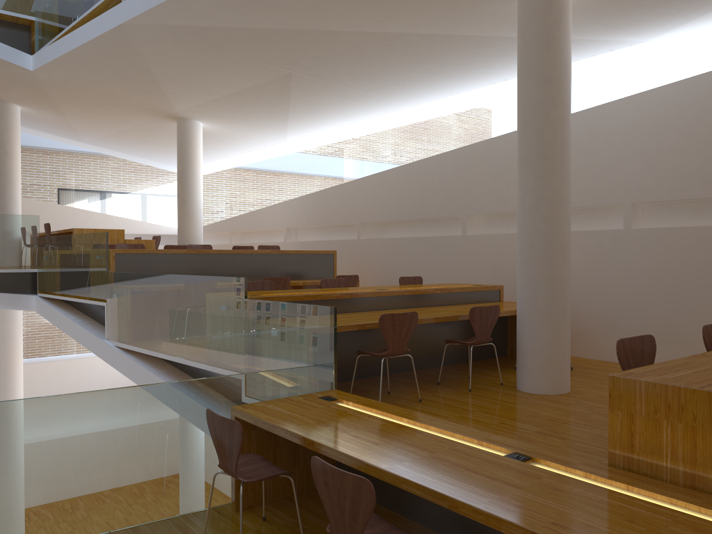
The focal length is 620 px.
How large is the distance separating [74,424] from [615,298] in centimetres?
527

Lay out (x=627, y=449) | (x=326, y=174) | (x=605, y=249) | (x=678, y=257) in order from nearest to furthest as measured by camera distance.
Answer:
1. (x=627, y=449)
2. (x=678, y=257)
3. (x=605, y=249)
4. (x=326, y=174)

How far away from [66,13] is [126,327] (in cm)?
424

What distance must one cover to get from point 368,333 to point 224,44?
3664 millimetres

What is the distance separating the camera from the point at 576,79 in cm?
686

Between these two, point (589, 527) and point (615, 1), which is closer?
point (589, 527)

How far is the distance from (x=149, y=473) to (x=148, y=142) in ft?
34.2

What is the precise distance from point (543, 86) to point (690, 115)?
1.89 meters

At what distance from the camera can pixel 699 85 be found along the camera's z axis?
573cm

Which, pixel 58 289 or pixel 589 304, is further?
pixel 58 289

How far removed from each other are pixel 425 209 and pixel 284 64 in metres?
2.72

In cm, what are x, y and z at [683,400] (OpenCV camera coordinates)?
(125, 51, 235)

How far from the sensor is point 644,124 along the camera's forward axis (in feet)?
20.2

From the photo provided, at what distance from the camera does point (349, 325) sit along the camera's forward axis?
4.55 metres

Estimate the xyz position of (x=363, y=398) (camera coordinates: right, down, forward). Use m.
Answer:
(0.05, 0.81, 3.81)

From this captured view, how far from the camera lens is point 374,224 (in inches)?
385

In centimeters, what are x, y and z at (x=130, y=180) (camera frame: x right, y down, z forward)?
(-522, -200, 1427)

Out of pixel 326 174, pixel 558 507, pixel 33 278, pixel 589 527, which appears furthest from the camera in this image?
pixel 326 174

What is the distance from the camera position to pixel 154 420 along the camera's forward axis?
342cm

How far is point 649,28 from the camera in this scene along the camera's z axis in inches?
228

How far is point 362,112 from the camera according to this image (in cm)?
919

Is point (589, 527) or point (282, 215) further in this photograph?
point (282, 215)

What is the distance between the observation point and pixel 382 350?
4814mm
